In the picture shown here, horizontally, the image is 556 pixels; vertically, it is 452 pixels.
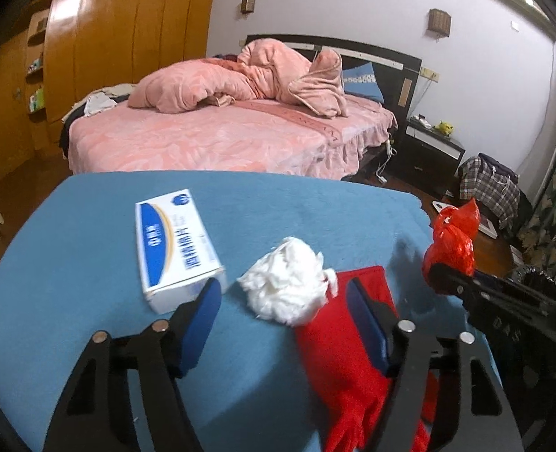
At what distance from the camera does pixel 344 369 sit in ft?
0.388

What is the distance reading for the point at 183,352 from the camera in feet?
0.208

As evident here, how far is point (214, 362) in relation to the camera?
0.117 meters

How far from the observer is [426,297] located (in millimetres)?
170

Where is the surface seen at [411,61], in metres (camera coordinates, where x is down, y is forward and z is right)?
(-1.378, 1.261, 1.107)

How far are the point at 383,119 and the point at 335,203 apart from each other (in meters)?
1.348

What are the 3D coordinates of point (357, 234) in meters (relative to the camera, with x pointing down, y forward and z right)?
(0.009, 0.226, 0.082)

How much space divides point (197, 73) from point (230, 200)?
0.706 meters

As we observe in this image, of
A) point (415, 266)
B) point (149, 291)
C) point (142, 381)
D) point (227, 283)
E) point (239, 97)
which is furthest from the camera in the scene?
point (239, 97)

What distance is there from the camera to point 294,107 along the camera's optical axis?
0.896 meters

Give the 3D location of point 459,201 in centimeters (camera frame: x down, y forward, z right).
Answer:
(-20.2, 139.9, 147.9)

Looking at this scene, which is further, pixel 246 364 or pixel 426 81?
pixel 426 81

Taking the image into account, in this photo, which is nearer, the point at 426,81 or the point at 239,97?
the point at 239,97

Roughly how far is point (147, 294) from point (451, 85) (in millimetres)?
2195

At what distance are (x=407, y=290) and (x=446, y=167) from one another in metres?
1.635

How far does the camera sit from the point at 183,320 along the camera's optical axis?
0.076 meters

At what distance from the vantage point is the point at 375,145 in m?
1.197

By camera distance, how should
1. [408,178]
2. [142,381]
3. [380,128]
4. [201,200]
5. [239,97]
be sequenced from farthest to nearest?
1. [408,178]
2. [380,128]
3. [239,97]
4. [201,200]
5. [142,381]

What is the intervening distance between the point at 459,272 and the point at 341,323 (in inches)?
3.88

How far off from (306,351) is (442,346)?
8.9 centimetres

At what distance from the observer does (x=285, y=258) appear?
0.453 feet

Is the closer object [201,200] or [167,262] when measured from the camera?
[167,262]

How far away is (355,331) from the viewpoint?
139 millimetres
